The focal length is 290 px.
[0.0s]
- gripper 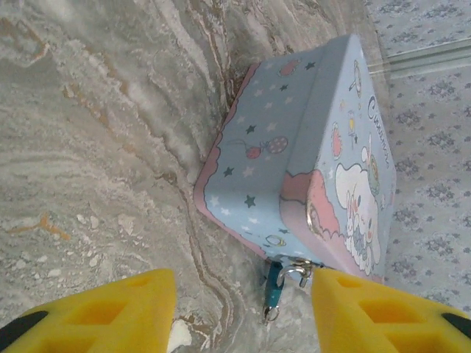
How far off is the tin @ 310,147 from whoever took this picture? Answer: Around 5.6 in.
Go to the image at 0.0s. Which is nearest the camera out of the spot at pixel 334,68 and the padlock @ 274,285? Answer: The spot at pixel 334,68.
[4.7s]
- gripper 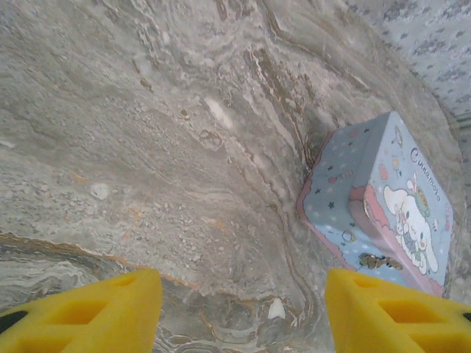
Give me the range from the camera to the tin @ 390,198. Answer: Around 9.9 in.
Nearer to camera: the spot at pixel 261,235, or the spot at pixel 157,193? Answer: The spot at pixel 157,193.
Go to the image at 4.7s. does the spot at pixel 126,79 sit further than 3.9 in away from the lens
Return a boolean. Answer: True
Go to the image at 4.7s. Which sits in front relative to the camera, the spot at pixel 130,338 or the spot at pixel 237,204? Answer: The spot at pixel 130,338.
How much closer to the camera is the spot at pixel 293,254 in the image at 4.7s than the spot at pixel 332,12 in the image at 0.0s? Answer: 2.9 in.
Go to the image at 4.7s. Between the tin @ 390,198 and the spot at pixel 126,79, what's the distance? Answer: Around 9.3 in.
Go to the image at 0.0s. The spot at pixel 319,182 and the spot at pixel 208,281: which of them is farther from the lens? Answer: The spot at pixel 208,281.
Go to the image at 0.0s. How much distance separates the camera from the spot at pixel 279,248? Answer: Around 7.6 in.
